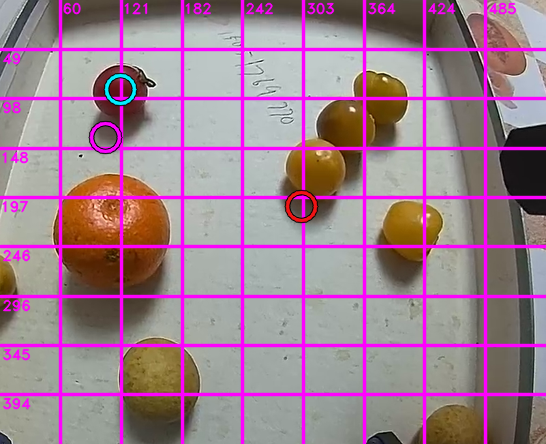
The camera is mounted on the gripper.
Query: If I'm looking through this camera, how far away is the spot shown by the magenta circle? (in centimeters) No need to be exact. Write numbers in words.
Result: seventeen centimetres
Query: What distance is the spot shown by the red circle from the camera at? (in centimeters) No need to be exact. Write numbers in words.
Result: sixteen centimetres
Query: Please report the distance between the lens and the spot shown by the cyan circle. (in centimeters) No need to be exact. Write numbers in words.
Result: sixteen centimetres
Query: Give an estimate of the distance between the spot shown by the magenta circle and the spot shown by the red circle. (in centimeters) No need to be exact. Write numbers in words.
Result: nine centimetres
